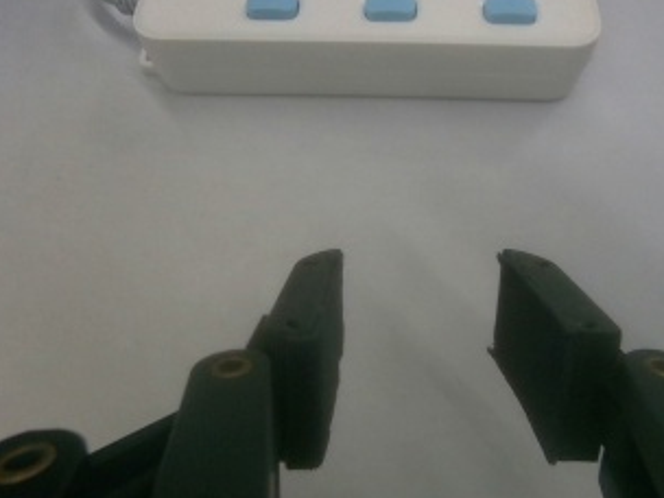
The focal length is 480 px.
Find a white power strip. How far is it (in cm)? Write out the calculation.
Location: (405, 44)
Opposite edges: (145, 46), (593, 46)
Size in pixels = 593 - 145 = 448 px
Real size: about 15.9 cm
Depth = focal length * real size / size in pixels = 480 * 15.9 / 448 = 17.0 cm
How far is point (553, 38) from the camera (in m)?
0.165
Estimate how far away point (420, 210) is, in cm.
17.0
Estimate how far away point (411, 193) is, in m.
0.173
